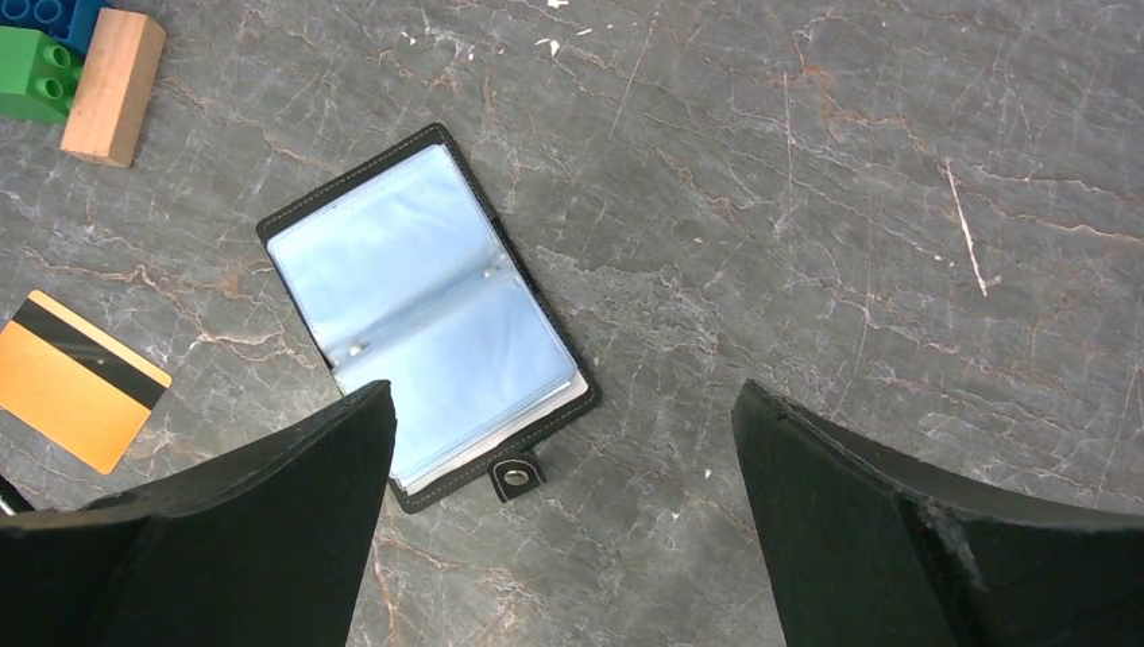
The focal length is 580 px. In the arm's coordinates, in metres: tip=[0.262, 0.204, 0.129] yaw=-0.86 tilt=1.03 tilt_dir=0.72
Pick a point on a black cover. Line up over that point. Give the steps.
Black cover: at (431, 135)
Where the gripper would land: (569, 399)
Error right in the image ≈ -0.068 m
Error up in the image ≈ 0.127 m
Image right, in the arm's axes = (cos(yaw), sin(yaw)) = (cos(-0.86), sin(-0.86)) = (0.652, -0.758)
Image up, in the arm's axes = (-sin(yaw), cos(yaw)) = (0.758, 0.652)
Move = error right × image right + error up × image up = -0.068 × (0.652, -0.758) + 0.127 × (0.758, 0.652) = (0.052, 0.134) m
Goal = tip + move = (0.262, 0.204) + (0.052, 0.134) = (0.314, 0.338) m
Length of the move = √(0.052² + 0.134²) = 0.144 m
Already lined up (within 0.02 m)? 0.144 ≥ 0.02, so no
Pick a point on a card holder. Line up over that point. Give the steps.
Card holder: at (410, 286)
Where the gripper would land: (569, 399)
Error right in the image ≈ -0.074 m
Error up in the image ≈ 0.052 m
Image right, in the arm's axes = (cos(yaw), sin(yaw)) = (cos(-0.86), sin(-0.86)) = (0.652, -0.758)
Image up, in the arm's axes = (-sin(yaw), cos(yaw)) = (0.758, 0.652)
Move = error right × image right + error up × image up = -0.074 × (0.652, -0.758) + 0.052 × (0.758, 0.652) = (-0.009, 0.090) m
Goal = tip + move = (0.262, 0.204) + (-0.009, 0.090) = (0.253, 0.294) m
Length of the move = √((-0.009)² + 0.090²) = 0.090 m
Already lined up (within 0.02 m)? 0.090 ≥ 0.02, so no
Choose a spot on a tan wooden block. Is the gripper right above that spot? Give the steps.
Tan wooden block: at (120, 66)
Where the gripper would land: (569, 399)
Error right in the image ≈ -0.219 m
Error up in the image ≈ 0.159 m
Image right, in the arm's axes = (cos(yaw), sin(yaw)) = (cos(-0.86), sin(-0.86)) = (0.652, -0.758)
Image up, in the arm's axes = (-sin(yaw), cos(yaw)) = (0.758, 0.652)
Move = error right × image right + error up × image up = -0.219 × (0.652, -0.758) + 0.159 × (0.758, 0.652) = (-0.022, 0.270) m
Goal = tip + move = (0.262, 0.204) + (-0.022, 0.270) = (0.240, 0.474) m
Length of the move = √((-0.022)² + 0.270²) = 0.271 m
Lined up (within 0.02 m)? 0.271 ≥ 0.02, so no
